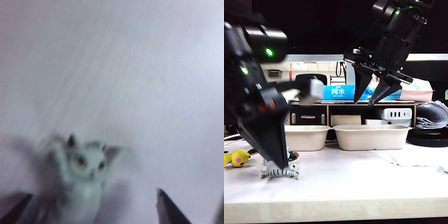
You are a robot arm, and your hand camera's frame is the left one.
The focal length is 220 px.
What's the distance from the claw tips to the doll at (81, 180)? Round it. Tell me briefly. From the end effector fingertips to the doll at (81, 180) it is 0.01m.
